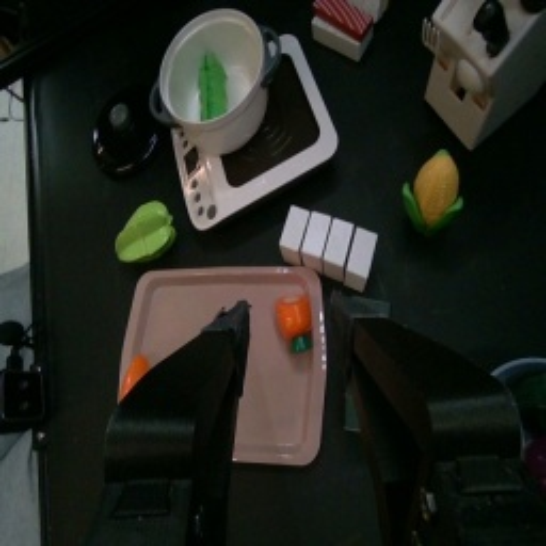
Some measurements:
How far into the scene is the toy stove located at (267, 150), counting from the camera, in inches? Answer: The depth is 15.5 inches.
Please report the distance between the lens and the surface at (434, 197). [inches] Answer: Maybe 12.4 inches.
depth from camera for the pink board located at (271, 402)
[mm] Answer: The pink board located at (271, 402) sits about 340 millimeters away.
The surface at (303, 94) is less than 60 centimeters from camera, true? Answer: Yes.
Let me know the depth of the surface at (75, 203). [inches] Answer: Close to 18.3 inches.
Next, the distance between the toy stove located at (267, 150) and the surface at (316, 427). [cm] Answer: About 23.6 centimeters.
